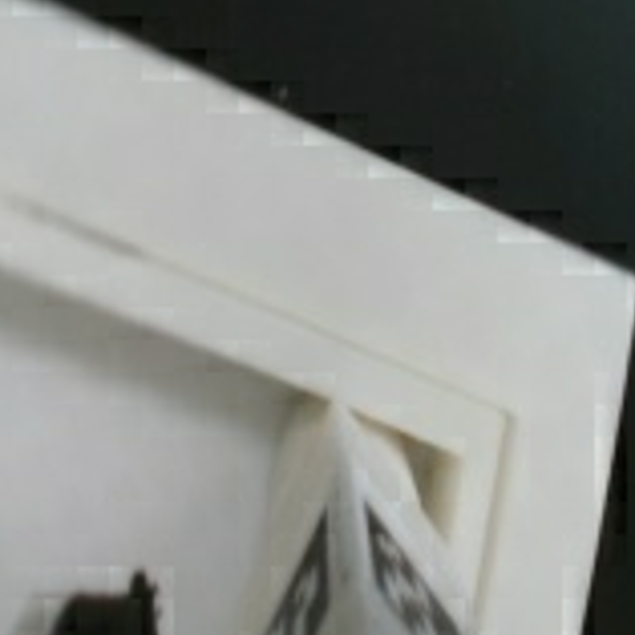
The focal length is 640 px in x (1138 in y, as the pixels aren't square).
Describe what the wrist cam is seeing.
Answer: A blurry close-up of one corner of a white panel with a raised rim, set against a dark background. A pale angular piece with black-and-white printed patterns sits inside the corner. Part of a small black object shows at the bottom left.
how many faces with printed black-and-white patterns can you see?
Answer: Two
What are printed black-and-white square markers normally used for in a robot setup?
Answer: They let a camera identify an object and work out its position and orientation.
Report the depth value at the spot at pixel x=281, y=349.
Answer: 4.7 inches
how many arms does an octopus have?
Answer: Eight
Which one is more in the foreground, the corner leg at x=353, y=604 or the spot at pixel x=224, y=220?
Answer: the corner leg at x=353, y=604
